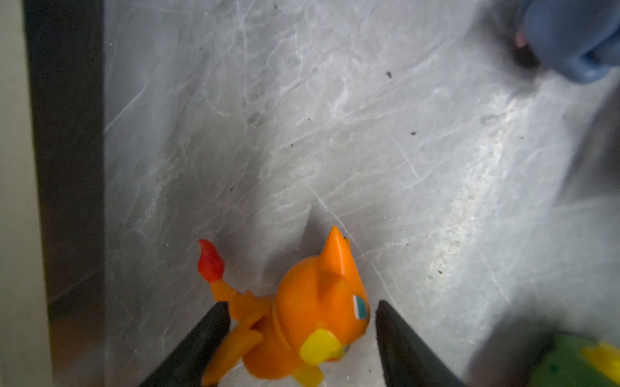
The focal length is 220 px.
[request] i need the depth for the glossy orange plastic dragon at (311, 324)
Round it.
[reply] 0.08 metres.
